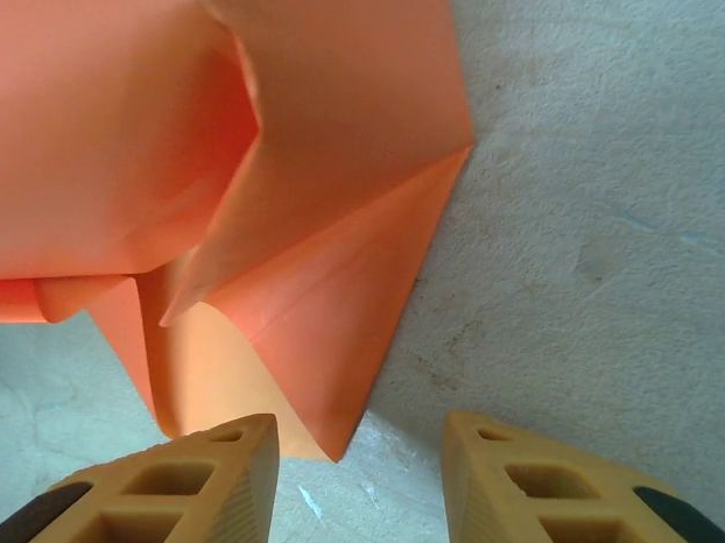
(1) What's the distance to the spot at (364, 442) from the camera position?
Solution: About 10.7 centimetres from the camera.
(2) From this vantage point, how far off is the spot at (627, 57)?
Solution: The camera is 7.5 centimetres from the spot at (627, 57).
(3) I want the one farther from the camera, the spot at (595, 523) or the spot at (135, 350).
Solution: It would be the spot at (135, 350).
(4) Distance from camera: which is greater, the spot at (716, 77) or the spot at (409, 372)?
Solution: The spot at (409, 372), I'd say.
